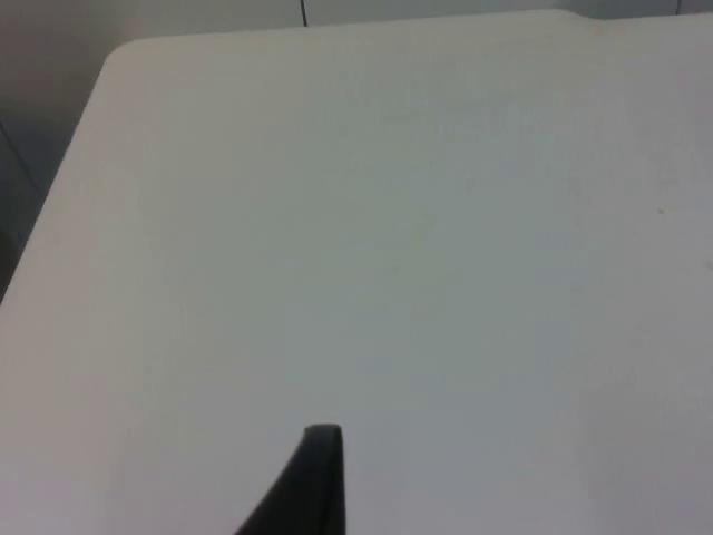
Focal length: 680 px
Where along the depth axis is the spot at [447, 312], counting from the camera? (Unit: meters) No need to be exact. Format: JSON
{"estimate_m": 0.48}

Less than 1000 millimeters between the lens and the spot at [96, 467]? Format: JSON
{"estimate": true}

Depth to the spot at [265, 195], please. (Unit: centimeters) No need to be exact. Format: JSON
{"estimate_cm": 58}

